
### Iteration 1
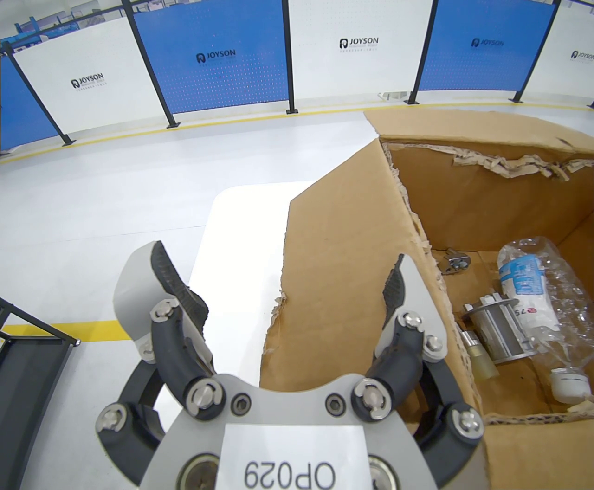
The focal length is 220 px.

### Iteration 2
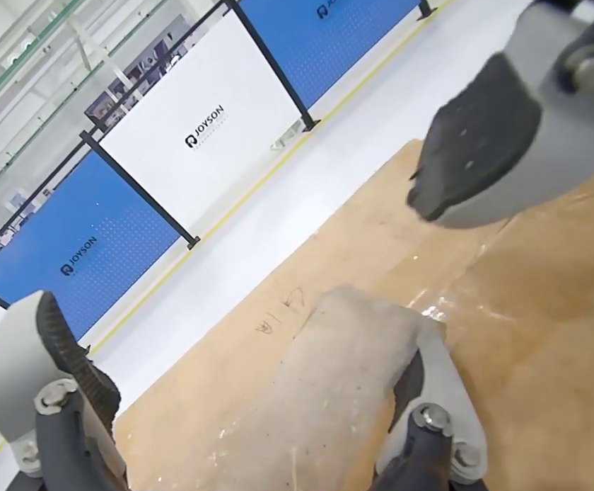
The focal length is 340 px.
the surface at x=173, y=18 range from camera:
8.0m

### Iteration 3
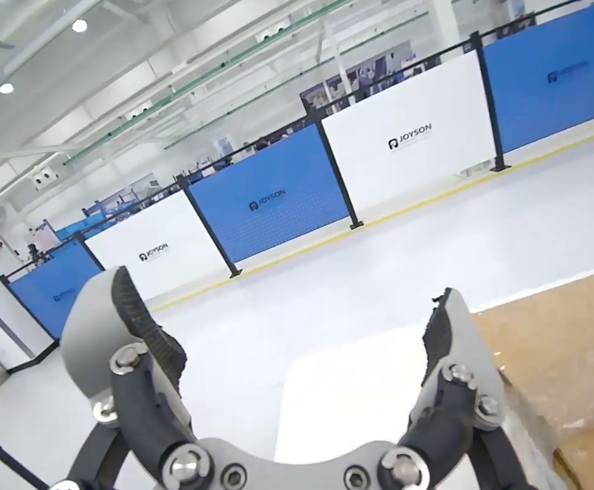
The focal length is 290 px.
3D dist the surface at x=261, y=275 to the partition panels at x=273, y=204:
0.7m
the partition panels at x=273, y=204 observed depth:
3.1m
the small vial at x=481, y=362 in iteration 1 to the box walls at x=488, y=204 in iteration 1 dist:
0.2m
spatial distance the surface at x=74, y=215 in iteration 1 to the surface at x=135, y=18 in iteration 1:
1.9m

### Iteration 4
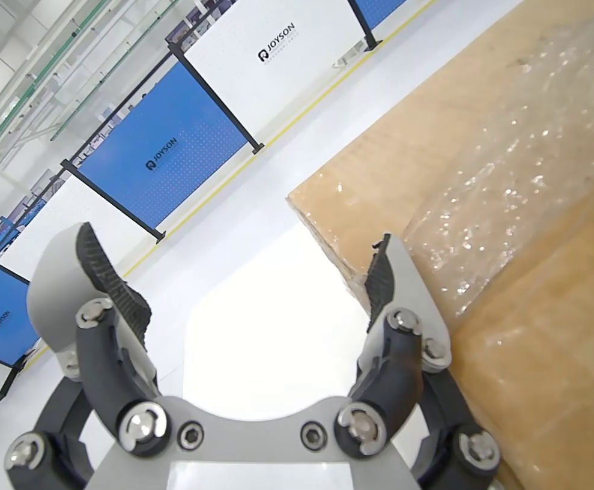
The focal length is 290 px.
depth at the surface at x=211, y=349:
0.4m
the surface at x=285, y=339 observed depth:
0.3m
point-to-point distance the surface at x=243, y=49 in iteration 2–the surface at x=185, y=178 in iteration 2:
1.1m
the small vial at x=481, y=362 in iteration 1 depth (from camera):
0.2m
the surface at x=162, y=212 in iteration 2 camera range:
2.8m
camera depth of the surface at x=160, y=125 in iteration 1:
2.6m
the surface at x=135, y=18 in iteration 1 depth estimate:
1.9m
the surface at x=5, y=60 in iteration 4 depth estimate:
5.2m
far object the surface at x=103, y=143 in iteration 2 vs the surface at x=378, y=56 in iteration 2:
the surface at x=378, y=56 in iteration 2
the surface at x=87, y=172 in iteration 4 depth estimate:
2.5m
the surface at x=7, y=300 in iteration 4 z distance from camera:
2.8m
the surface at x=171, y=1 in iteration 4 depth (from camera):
6.3m
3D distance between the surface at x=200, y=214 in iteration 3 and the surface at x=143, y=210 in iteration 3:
0.6m
